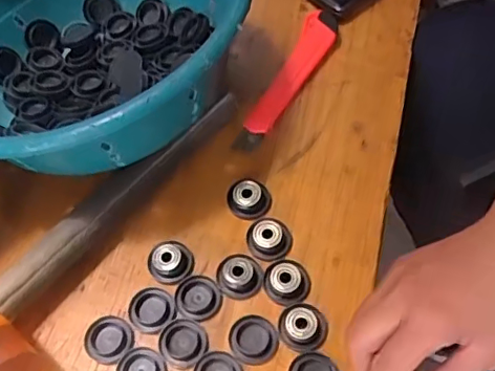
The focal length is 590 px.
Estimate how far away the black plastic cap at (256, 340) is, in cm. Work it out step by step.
Opposite edges: (228, 339), (278, 339)
Actual size ≈ 3.4 cm
Size in pixels = 278 - 228 = 50 px
Distance = focal length × actual size / size in pixels = 590 × 3.4 / 50 = 40.1 cm
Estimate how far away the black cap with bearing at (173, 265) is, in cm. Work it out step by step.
Opposite edges: (147, 262), (194, 262)
Actual size ≈ 3.5 cm
Size in pixels = 194 - 147 = 47 px
Distance = focal length × actual size / size in pixels = 590 × 3.5 / 47 = 43.9 cm
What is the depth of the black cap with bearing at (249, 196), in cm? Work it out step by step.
Opposite edges: (226, 199), (272, 199)
Actual size ≈ 3.5 cm
Size in pixels = 272 - 226 = 46 px
Distance = focal length × actual size / size in pixels = 590 × 3.5 / 46 = 44.9 cm
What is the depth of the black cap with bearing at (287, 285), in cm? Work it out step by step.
Opposite edges: (263, 282), (310, 282)
Actual size ≈ 3.3 cm
Size in pixels = 310 - 263 = 47 px
Distance = focal length × actual size / size in pixels = 590 × 3.3 / 47 = 41.4 cm
